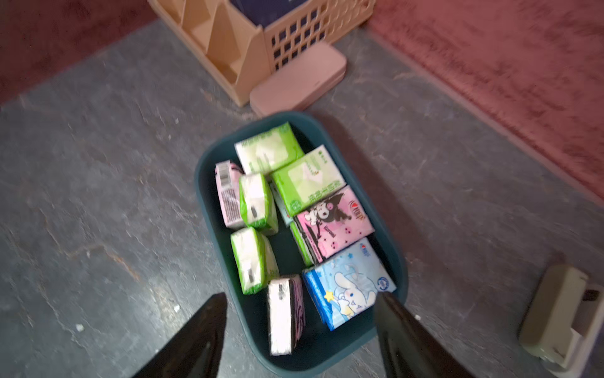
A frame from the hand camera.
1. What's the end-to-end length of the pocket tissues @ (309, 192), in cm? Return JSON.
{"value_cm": 7.3}
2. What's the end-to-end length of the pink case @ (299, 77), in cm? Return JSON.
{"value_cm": 16.8}
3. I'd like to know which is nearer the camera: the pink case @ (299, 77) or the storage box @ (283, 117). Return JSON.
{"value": "storage box"}
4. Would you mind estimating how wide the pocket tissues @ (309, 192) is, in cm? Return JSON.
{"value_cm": 5.2}
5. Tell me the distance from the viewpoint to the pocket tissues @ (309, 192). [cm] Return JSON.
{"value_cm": 23.9}
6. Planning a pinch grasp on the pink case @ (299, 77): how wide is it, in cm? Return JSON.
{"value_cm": 7.3}
